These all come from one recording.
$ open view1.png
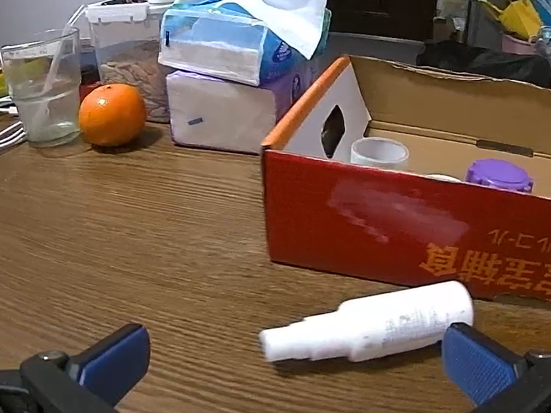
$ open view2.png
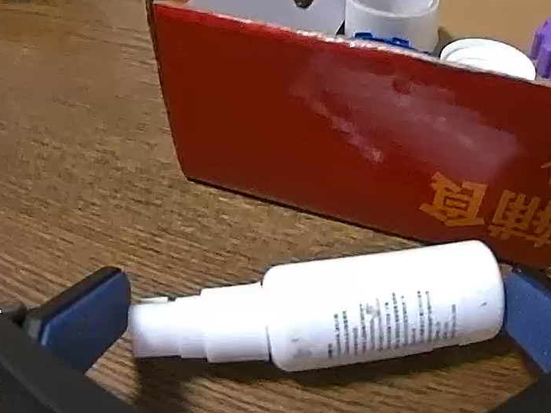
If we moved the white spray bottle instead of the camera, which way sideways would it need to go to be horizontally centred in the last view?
left
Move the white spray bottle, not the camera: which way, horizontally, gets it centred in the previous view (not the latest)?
left
